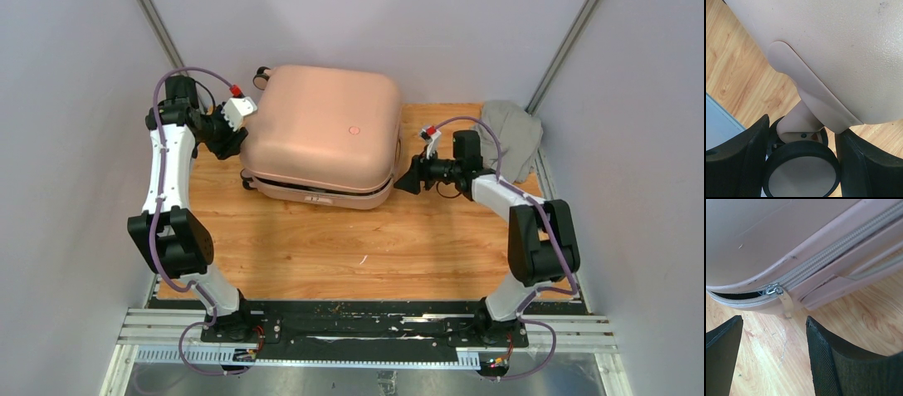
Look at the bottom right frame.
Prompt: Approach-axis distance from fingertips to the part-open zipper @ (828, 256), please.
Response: 9 mm

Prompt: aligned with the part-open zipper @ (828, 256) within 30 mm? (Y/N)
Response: N

